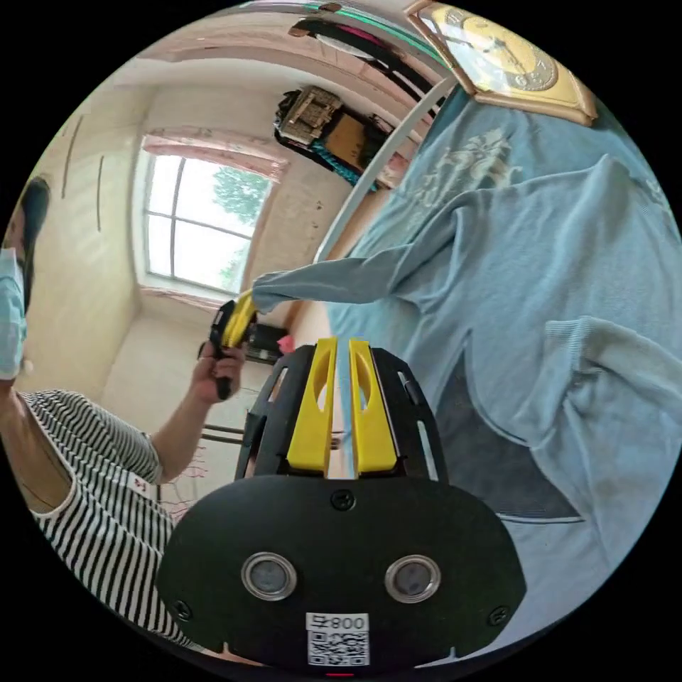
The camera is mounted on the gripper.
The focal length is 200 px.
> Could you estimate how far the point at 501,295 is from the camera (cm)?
Approx. 25.0 cm.
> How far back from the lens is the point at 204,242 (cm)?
Approx. 316.1 cm.
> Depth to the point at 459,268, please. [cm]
Approx. 33.1 cm.
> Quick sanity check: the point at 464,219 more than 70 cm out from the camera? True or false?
False.
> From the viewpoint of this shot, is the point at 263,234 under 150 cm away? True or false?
False.
